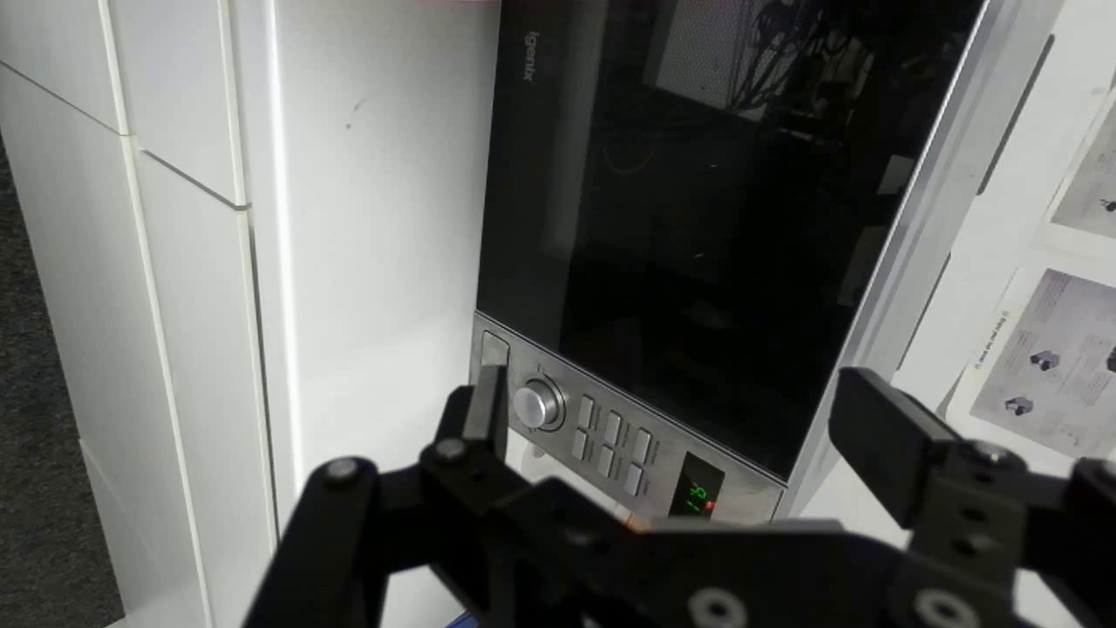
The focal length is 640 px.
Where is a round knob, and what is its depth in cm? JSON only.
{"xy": [536, 406], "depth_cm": 41.4}
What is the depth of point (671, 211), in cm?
31.7
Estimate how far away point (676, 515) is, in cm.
36.8
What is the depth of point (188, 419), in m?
0.517
